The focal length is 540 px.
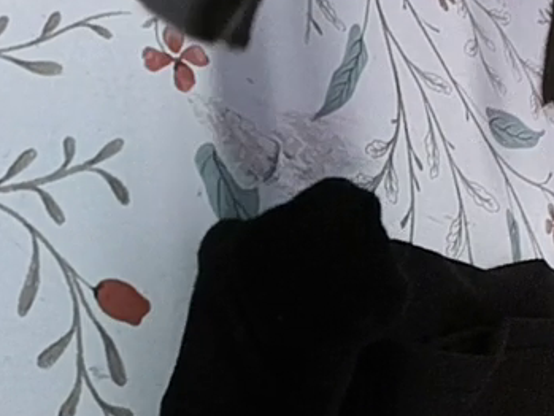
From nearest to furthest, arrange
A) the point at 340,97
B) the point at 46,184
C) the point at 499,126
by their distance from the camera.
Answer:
the point at 46,184 < the point at 340,97 < the point at 499,126

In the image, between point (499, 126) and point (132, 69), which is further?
point (499, 126)

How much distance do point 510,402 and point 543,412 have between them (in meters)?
0.017

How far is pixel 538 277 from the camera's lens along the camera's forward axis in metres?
0.147

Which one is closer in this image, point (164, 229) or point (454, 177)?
point (164, 229)

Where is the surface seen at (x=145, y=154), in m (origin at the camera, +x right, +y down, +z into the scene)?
(-0.026, -0.011, 0.107)

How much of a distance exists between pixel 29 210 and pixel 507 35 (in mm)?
174

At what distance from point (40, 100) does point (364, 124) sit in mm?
79

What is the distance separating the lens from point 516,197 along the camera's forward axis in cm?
16.6

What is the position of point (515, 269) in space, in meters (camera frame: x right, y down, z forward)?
(0.070, 0.016, 0.149)

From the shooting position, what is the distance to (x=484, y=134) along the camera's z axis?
0.537 feet

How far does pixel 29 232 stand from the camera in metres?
0.092

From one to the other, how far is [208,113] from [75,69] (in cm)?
3.0

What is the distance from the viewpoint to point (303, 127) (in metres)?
0.128

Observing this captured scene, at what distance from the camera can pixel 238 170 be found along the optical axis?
11.7 centimetres

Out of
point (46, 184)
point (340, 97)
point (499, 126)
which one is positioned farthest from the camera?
point (499, 126)

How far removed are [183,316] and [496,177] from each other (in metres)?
0.110

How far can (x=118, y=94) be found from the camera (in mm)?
106

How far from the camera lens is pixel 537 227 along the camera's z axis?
0.169m

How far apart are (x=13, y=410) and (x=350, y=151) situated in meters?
0.096

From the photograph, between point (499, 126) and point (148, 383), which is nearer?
point (148, 383)

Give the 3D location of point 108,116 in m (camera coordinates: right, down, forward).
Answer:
(-0.033, -0.019, 0.105)

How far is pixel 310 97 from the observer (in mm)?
131
